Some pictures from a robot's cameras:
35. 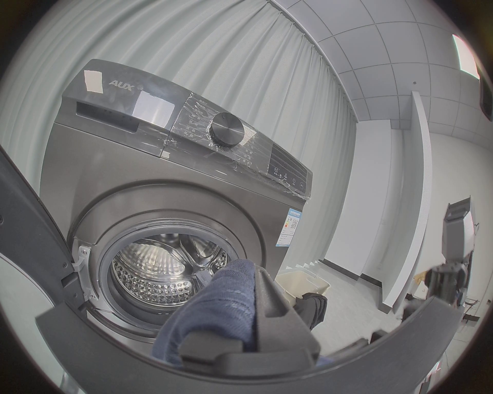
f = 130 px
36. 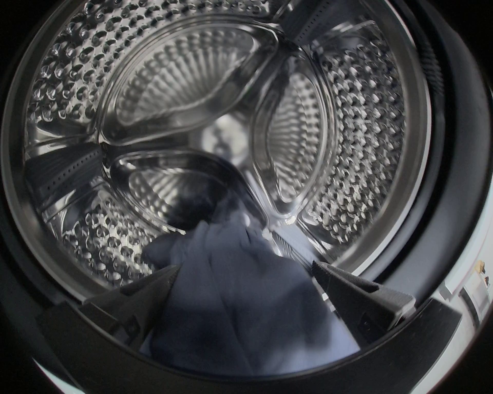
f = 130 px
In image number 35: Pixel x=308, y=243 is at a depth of 156 centimeters.
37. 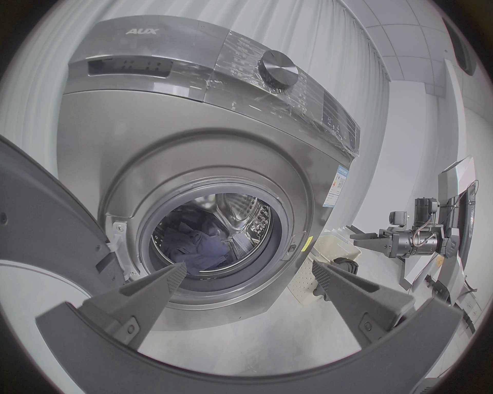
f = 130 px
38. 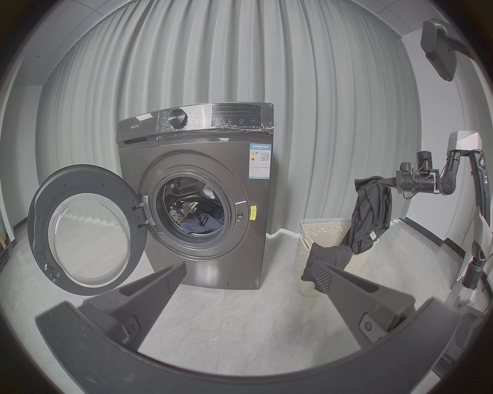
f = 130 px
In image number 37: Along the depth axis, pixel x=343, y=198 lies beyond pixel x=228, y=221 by 83 centimeters.
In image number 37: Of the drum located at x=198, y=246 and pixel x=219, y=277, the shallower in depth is pixel x=219, y=277.
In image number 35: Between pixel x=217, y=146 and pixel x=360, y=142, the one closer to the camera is pixel x=217, y=146.
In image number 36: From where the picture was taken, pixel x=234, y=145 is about 22 centimeters away.
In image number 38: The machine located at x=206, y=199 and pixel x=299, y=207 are 75 centimeters apart.
